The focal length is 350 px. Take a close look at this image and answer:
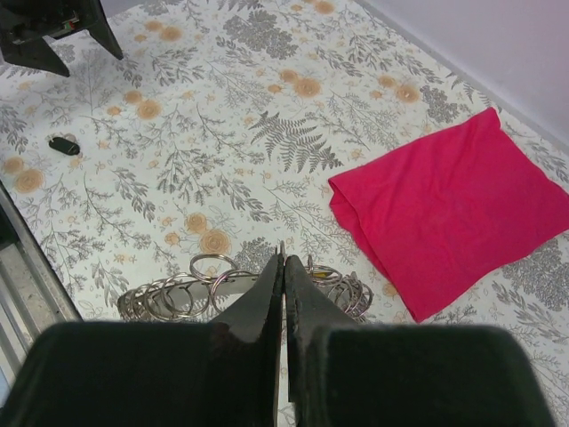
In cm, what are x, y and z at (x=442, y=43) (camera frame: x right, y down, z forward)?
(28.8, -32.4, 64.1)

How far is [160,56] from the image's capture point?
0.613 meters

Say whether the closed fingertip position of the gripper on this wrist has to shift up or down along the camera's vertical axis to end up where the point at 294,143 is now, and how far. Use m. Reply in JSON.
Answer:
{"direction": "up", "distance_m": 0.133}

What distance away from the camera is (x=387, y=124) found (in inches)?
22.27

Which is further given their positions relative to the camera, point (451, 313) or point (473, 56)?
point (473, 56)

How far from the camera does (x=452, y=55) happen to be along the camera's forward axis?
2.085ft

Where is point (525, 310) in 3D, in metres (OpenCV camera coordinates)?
(0.307, 0.119, 0.444)

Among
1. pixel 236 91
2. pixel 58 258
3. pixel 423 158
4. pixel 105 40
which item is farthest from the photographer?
pixel 236 91

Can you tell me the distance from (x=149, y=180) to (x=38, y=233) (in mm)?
161

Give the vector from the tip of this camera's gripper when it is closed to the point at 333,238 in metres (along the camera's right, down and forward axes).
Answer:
(0.064, 0.011, 0.327)

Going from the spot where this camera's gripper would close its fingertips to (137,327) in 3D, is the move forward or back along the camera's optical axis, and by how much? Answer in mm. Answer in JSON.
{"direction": "back", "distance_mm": 115}

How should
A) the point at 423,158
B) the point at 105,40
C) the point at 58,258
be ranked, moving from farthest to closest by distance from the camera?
the point at 423,158 > the point at 58,258 > the point at 105,40

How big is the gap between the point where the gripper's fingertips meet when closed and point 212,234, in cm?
34.0

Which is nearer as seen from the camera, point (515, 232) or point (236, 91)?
point (515, 232)

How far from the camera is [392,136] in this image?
1.822 feet

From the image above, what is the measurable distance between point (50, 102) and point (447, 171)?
0.636m

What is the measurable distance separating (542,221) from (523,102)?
0.234 meters

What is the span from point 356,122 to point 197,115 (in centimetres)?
25.7

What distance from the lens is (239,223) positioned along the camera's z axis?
1.581ft

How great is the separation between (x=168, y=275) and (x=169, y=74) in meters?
0.357

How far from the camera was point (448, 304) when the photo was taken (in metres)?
0.432

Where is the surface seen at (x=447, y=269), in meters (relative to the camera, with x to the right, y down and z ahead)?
(0.206, 0.066, 0.446)

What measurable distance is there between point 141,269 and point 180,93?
30.3 cm

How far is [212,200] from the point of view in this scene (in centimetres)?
49.5

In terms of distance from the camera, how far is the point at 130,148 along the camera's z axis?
52.8 cm

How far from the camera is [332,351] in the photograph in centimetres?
3.3

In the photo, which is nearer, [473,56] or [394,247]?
[394,247]
